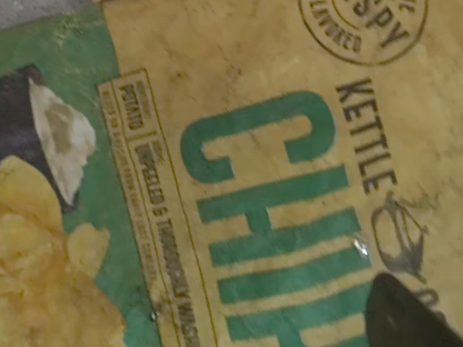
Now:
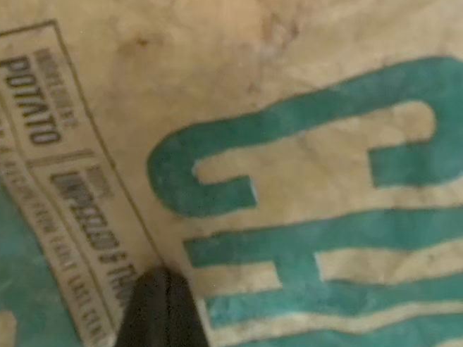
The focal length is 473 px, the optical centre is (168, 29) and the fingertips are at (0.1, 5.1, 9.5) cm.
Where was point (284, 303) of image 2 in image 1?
[252, 246]
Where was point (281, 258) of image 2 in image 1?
[249, 213]
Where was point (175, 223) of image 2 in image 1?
[192, 186]
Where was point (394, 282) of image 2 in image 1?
[308, 222]
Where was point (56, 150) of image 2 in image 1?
[140, 131]
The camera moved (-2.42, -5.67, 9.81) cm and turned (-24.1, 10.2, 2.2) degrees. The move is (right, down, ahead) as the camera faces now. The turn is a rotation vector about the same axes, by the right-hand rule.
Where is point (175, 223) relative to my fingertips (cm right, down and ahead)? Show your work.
Match in image 1: (192, 186)
Lens distortion: small
With the camera's turn undone = (192, 186) rotated by (24.1, -10.2, -2.2) degrees = (109, -18)
Parallax in y = -18 - 223 = -241 px
Pixels from centre = -18 - 29 = -47 px
Depth = (focal length * move down - pixels from centre * move ahead) / parallax = (473 * (-5.67) - (-47) * 9.81) / (-241) = (-2681.91 - (-461.07)) / (-241) = -2220.84 / (-241) = 9.2 cm
Right of the camera: about 0.1 cm
Down from the camera: about 3.5 cm
Offset = (right, down, depth) - fingertips = (0.1, 3.5, 9.2) - (0.1, 5.1, 9.5) = (0.0, -1.6, -0.3) cm
If I closed now, would that point be between the fingertips? maybe
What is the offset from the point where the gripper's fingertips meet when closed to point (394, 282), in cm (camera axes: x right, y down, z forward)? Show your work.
Match in image 1: (308, 222)
Lens distortion: small
With the camera's turn undone = (308, 222) rotated by (24.1, -10.2, -2.2) degrees = (215, 7)
Parallax in y = 7 - 282 = -275 px
Pixels from centre = 7 - 29 = -22 px
Depth = (focal length * move down - pixels from centre * move ahead) / parallax = (473 * (-5.67) - (-22) * 9.81) / (-275) = (-2681.91 - (-215.82)) / (-275) = -2466.09 / (-275) = 9.0 cm
Right of the camera: about 4.3 cm
Down from the camera: about 4.5 cm
Offset = (right, down, depth) - fingertips = (4.3, 4.5, 9.0) - (0.1, 5.1, 9.5) = (4.2, -0.6, -0.5) cm
If I closed now, would that point be between the fingertips? maybe
